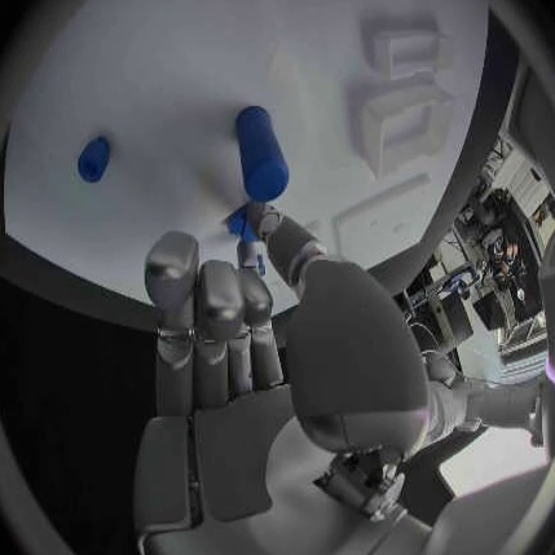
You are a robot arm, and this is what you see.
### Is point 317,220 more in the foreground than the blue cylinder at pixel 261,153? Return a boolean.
false

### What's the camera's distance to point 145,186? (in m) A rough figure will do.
approx. 0.08 metres

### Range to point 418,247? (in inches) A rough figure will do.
approx. 11 inches

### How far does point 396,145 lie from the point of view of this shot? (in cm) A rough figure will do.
approx. 10 centimetres

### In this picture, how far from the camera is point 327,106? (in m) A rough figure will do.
approx. 0.07 metres

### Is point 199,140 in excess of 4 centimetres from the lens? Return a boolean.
true

